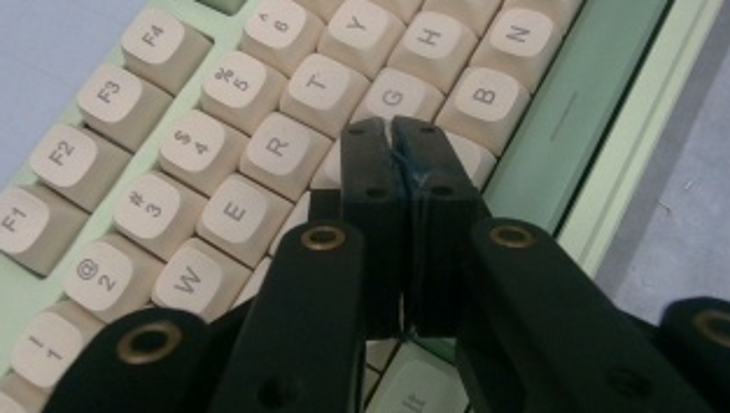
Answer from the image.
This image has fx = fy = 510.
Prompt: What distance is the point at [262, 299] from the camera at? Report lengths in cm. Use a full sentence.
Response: The point at [262, 299] lies at roughly 6.5 cm from the camera.

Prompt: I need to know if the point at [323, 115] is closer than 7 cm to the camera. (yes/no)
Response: No

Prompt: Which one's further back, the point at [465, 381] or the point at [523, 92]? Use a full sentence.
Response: Of the point at [465, 381] and the point at [523, 92], the one sitting further away is the point at [523, 92].

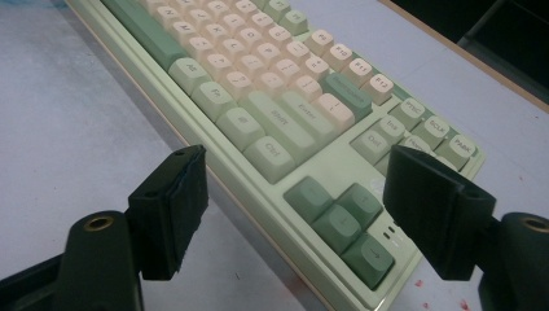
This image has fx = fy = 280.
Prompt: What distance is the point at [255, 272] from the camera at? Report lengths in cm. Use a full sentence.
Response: The point at [255, 272] lies at roughly 13.3 cm from the camera.

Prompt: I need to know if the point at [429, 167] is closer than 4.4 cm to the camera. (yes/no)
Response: No

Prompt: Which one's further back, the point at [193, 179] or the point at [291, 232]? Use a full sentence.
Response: Of the point at [193, 179] and the point at [291, 232], the one sitting further away is the point at [291, 232].

